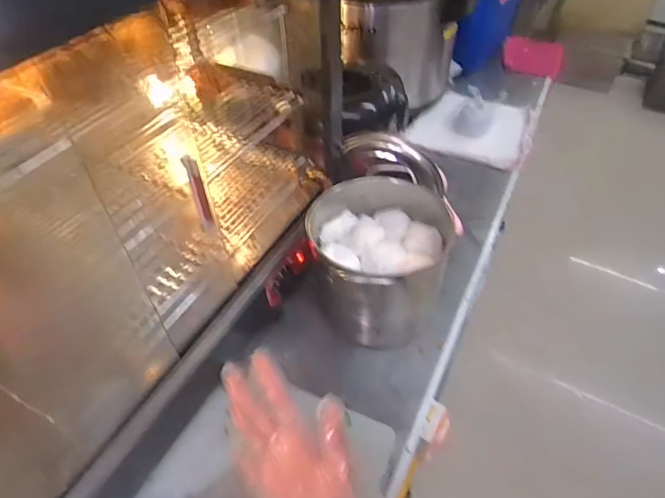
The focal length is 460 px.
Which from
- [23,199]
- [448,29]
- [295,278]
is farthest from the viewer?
[448,29]

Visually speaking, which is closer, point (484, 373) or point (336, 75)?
point (336, 75)

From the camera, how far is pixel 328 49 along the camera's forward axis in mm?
654

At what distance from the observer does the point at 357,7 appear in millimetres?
1019

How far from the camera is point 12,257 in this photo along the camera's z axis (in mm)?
546

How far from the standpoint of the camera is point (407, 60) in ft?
3.695

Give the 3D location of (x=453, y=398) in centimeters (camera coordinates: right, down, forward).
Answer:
(37.0, 45.6, 139.6)

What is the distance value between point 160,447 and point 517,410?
42.22 inches

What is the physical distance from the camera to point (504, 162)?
1.093 m

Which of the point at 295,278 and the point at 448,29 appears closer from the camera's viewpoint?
the point at 295,278

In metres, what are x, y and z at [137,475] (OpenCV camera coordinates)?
(-0.256, 0.296, 0.599)

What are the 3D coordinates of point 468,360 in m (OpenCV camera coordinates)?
(0.399, 0.330, 1.348)

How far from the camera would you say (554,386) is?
1.271 meters

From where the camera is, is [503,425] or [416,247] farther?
[503,425]

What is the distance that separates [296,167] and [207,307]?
319 mm

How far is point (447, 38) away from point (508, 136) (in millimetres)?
276

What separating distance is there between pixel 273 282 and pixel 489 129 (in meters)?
0.710

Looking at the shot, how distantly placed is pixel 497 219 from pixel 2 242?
88.8cm

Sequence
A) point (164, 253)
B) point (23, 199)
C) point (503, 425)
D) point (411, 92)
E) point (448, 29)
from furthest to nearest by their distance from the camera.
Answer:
1. point (503, 425)
2. point (411, 92)
3. point (448, 29)
4. point (164, 253)
5. point (23, 199)

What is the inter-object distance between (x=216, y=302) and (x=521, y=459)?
3.607ft

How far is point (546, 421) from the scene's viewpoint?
4.116 ft

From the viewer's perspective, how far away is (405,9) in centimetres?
103.6
